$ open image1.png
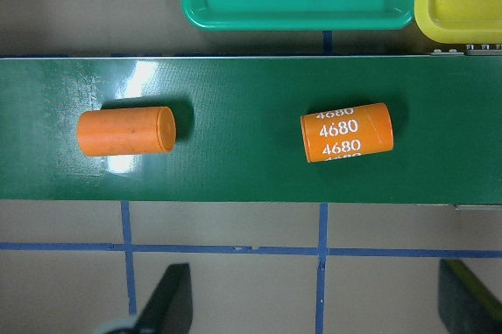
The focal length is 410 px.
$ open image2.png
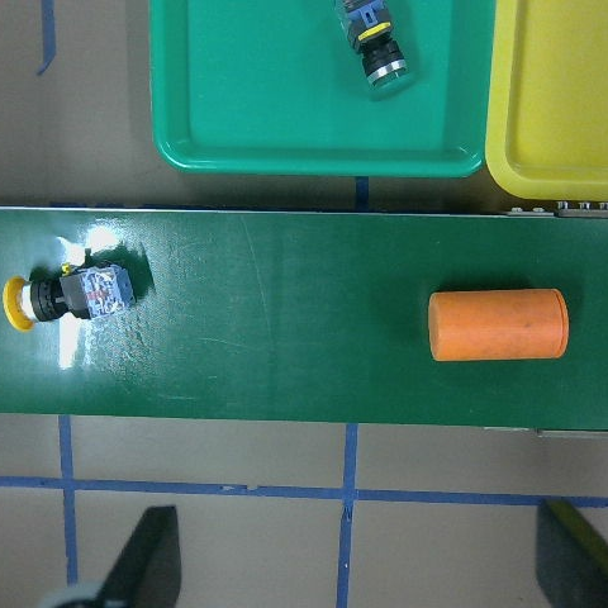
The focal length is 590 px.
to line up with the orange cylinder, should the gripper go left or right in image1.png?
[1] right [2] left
1
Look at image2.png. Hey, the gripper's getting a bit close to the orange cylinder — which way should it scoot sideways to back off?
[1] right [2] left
2
